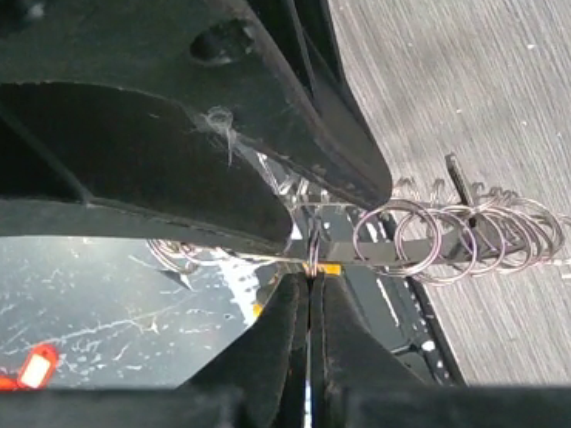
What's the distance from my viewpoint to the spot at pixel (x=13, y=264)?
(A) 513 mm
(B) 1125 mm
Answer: A
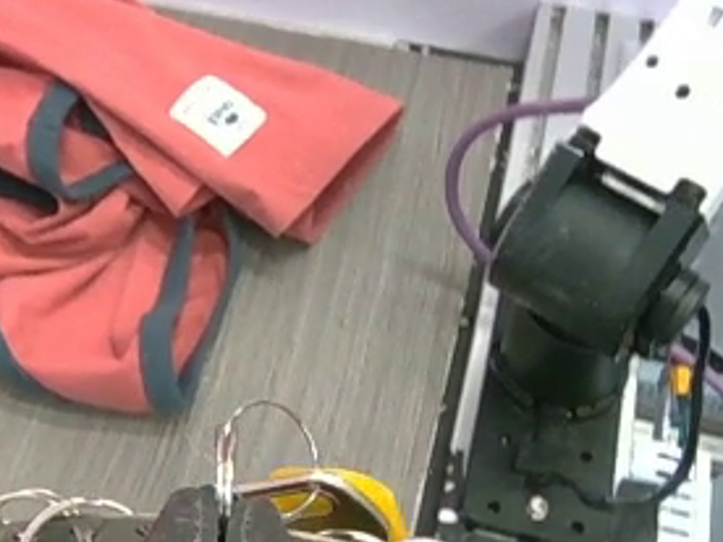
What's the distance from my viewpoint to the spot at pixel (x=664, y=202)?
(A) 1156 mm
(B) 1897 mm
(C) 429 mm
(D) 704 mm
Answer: C
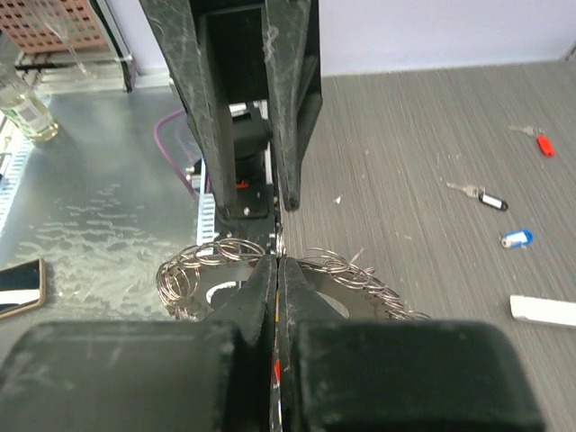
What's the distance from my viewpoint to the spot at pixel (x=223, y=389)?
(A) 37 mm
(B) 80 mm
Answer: A
